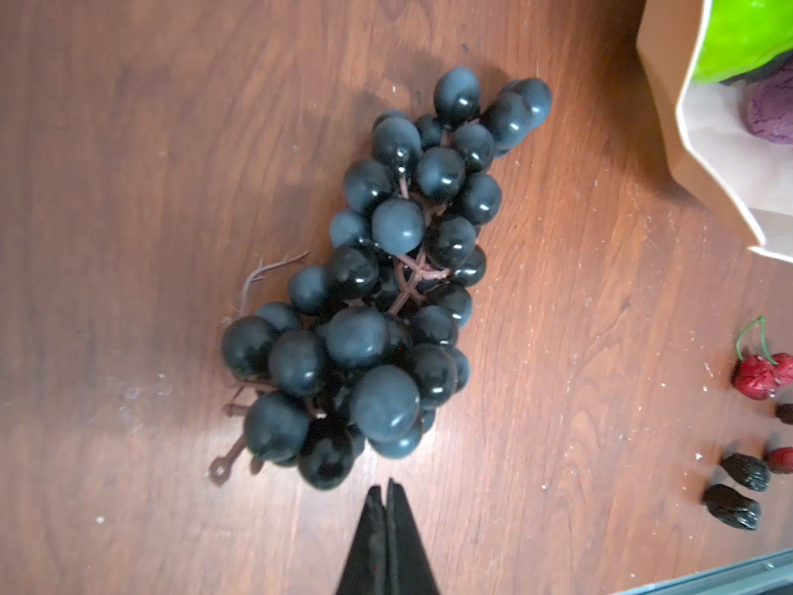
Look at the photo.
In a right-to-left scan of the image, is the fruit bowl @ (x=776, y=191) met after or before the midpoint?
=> before
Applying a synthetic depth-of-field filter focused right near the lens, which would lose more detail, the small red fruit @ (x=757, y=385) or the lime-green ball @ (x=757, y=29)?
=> the small red fruit
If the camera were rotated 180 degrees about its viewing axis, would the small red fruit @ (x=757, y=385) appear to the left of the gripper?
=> yes
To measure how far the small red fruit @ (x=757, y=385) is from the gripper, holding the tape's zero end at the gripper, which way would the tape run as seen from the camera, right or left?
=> right
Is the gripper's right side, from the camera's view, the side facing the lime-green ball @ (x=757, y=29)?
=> yes
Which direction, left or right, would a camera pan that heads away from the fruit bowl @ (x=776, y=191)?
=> left
